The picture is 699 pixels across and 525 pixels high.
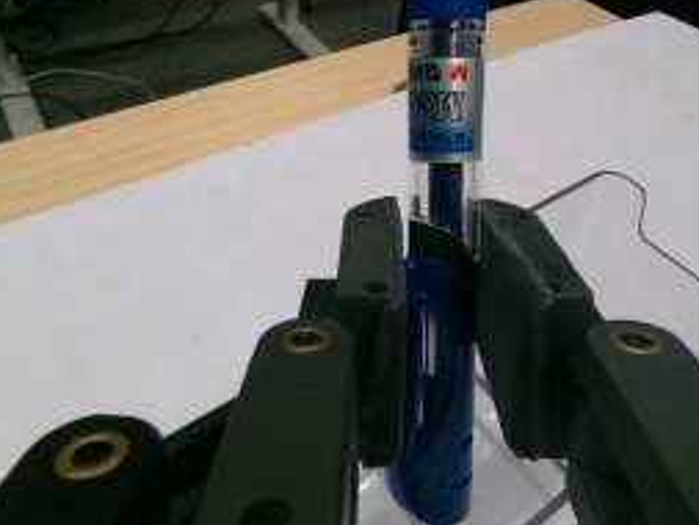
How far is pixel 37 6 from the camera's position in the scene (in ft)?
5.822

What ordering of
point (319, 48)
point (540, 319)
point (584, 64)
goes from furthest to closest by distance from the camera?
point (319, 48) > point (584, 64) > point (540, 319)

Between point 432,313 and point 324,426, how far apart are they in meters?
0.038

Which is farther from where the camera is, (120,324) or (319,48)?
(319,48)

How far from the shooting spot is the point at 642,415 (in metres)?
0.058

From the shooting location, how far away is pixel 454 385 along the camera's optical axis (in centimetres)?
9.4

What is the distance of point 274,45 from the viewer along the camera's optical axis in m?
1.695

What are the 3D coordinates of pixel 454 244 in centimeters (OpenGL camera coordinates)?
(1.6, 0.3, -9.1)

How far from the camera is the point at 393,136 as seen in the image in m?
0.356

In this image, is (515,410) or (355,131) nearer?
(515,410)

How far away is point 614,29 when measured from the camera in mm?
466

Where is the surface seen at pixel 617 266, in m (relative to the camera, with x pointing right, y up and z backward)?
(0.086, -0.001, -0.186)

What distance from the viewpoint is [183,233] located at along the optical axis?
0.298 metres

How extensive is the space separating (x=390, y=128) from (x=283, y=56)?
1.402 meters

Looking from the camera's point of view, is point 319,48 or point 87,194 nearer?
point 87,194

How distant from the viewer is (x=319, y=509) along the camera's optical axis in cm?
5.1

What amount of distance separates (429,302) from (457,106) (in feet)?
0.099

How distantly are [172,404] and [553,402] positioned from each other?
0.615 ft

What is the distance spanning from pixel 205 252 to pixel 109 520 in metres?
0.241

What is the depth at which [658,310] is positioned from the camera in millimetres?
178

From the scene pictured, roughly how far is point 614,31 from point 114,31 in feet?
5.190

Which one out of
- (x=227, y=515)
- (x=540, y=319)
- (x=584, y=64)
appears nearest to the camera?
(x=227, y=515)

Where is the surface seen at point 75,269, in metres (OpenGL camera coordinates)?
(-0.123, -0.003, -0.281)
